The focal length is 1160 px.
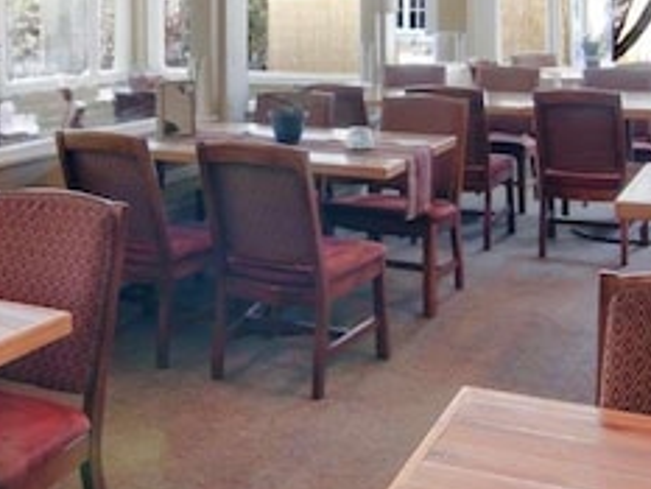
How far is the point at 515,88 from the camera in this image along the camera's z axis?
8685 mm

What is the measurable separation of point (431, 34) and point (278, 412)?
25.0 feet

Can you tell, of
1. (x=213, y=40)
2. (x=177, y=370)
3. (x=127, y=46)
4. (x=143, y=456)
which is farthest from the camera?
(x=127, y=46)

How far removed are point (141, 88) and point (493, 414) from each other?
15.6 ft

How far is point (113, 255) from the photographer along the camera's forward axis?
2.55 m

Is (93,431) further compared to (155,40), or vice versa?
(155,40)

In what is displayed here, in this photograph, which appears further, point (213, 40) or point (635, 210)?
point (213, 40)

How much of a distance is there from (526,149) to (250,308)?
3242 millimetres

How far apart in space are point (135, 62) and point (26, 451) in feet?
34.6

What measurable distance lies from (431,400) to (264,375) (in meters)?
0.65

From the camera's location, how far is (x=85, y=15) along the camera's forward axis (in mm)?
11856

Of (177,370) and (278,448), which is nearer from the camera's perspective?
(278,448)

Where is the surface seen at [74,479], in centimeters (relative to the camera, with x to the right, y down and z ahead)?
(-74, 69, 333)

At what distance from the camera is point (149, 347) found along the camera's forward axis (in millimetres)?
4675

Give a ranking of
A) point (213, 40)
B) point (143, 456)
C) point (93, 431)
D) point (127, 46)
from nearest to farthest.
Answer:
point (93, 431) < point (143, 456) < point (213, 40) < point (127, 46)

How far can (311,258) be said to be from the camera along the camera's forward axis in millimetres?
4116

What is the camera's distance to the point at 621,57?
11.7 m

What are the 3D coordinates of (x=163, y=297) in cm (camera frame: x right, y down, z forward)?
(-62, 20, 436)

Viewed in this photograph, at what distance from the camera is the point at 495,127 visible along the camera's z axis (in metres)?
7.82

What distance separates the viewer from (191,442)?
3.64 meters

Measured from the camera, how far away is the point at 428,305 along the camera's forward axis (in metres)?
5.18

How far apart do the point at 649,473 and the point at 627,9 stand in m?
10.6

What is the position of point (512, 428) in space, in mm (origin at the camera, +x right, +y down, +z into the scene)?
(267, 268, 1709)
